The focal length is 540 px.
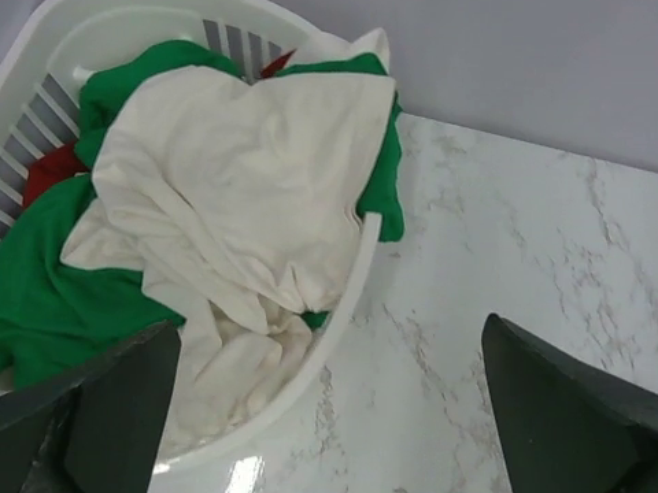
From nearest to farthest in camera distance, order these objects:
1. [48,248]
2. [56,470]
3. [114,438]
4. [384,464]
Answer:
[56,470]
[114,438]
[48,248]
[384,464]

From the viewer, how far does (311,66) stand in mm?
441

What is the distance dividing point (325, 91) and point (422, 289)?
22.7 cm

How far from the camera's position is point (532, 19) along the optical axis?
463 millimetres

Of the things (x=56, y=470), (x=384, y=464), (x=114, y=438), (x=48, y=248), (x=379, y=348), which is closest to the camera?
(x=56, y=470)

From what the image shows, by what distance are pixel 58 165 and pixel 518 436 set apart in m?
0.492

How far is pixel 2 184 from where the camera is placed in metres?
0.452

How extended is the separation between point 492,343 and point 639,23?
16.47 inches

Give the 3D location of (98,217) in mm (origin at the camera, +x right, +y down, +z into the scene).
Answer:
(-193, -24, 450)

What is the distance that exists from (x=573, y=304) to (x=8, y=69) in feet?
1.817

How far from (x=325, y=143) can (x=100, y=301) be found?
0.725 feet

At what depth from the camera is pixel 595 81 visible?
0.505 m

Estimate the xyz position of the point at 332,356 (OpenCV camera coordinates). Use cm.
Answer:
(0.3, 10.8, 52.2)

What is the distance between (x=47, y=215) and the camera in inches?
18.06

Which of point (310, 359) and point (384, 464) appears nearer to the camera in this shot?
point (310, 359)

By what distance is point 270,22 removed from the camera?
473 mm

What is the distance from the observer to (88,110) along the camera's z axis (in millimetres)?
511

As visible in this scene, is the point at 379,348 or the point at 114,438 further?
the point at 379,348

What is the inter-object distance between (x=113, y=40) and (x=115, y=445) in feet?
1.602

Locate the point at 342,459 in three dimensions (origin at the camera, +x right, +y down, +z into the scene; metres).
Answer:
(0.012, 0.197, 0.488)

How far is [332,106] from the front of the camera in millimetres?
426

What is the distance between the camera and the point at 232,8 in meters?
0.478

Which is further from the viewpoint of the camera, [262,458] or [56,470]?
[262,458]
